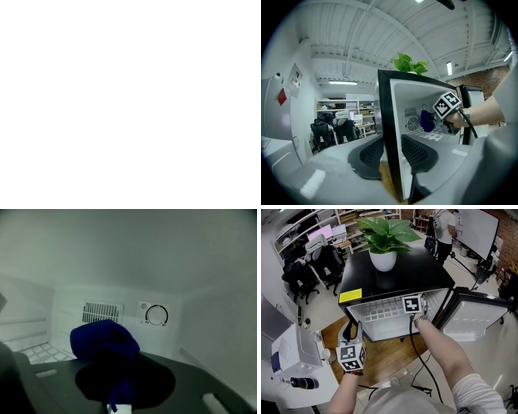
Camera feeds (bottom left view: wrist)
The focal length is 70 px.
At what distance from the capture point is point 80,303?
6.24 inches

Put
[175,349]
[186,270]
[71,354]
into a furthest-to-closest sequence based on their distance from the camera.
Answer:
[71,354] → [175,349] → [186,270]

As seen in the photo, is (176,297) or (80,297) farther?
(80,297)

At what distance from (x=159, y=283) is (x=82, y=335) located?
12.8 centimetres

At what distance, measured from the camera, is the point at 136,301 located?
146mm

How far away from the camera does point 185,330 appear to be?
0.367 ft

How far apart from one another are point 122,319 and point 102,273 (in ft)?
0.303

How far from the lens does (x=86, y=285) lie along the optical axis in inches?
5.64

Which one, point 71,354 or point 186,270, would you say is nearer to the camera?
point 186,270

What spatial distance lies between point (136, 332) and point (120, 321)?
3.7 centimetres

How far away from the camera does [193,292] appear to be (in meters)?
0.094

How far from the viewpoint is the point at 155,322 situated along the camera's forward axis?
0.463 ft

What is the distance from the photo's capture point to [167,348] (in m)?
0.134

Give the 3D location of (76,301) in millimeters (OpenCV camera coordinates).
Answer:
(-126, -27, 159)

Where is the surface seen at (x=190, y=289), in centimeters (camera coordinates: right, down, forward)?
(9.8, -3.5, 9.5)

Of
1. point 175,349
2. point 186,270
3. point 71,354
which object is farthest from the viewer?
point 71,354

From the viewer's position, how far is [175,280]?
0.287 ft

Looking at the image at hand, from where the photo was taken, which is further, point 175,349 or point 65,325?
point 65,325

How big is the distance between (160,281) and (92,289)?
13.7cm

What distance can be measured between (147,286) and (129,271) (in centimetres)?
4.3

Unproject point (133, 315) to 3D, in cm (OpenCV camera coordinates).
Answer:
(1.1, 0.7, 14.7)

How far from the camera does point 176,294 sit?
122mm

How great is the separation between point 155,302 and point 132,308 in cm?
4.8
